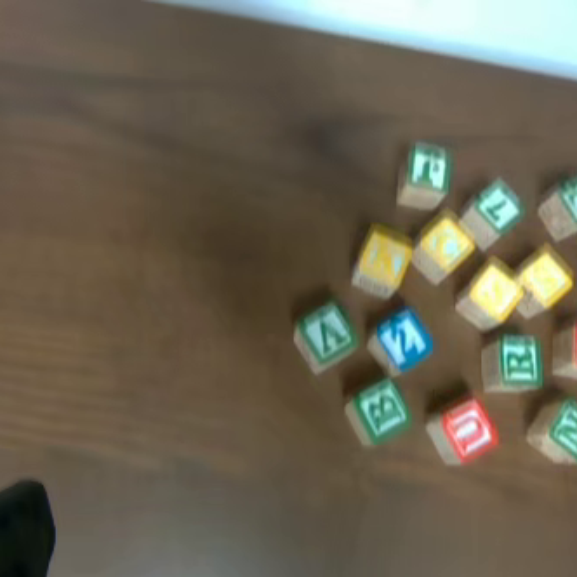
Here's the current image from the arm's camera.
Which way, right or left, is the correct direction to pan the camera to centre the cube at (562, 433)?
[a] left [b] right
b
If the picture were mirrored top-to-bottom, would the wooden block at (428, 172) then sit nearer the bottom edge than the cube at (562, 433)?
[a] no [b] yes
b
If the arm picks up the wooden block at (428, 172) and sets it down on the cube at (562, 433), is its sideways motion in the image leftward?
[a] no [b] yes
a
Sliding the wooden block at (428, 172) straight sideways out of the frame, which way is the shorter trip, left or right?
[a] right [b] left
a
